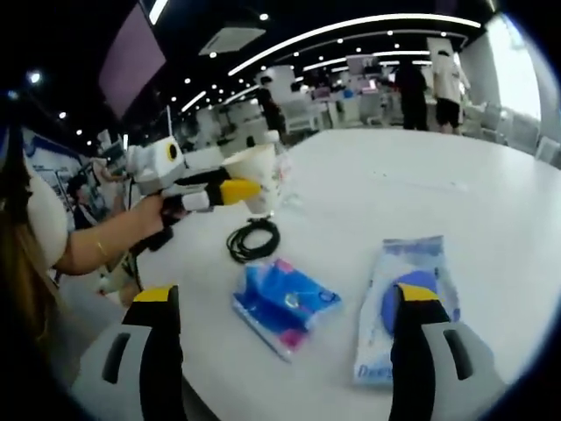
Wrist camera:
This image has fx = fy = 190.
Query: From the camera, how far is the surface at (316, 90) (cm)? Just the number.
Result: 299.3
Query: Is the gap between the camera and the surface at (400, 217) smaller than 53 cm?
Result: yes
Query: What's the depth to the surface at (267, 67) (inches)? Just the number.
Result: 142.5
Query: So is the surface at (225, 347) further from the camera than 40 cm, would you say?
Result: no
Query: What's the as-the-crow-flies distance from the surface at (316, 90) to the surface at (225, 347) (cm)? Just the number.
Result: 375.6
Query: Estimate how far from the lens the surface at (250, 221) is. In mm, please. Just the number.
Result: 400
